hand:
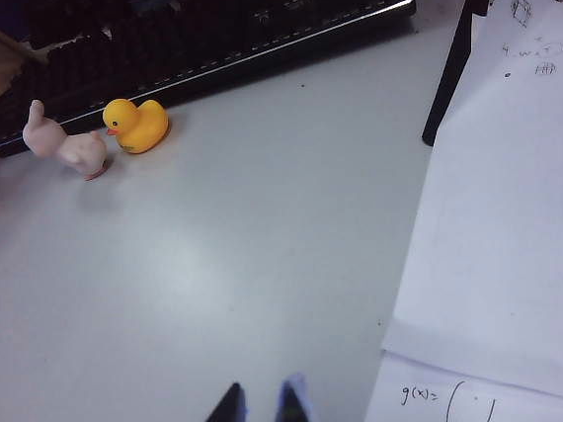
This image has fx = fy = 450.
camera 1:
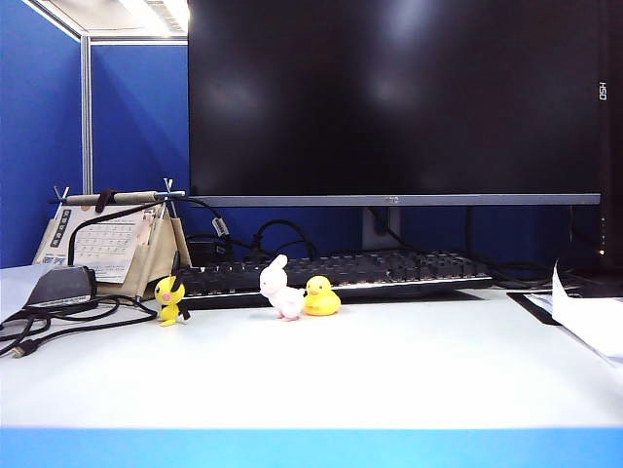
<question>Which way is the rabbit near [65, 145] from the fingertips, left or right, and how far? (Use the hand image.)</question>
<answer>Approximately 18.5 centimeters to the left.</answer>
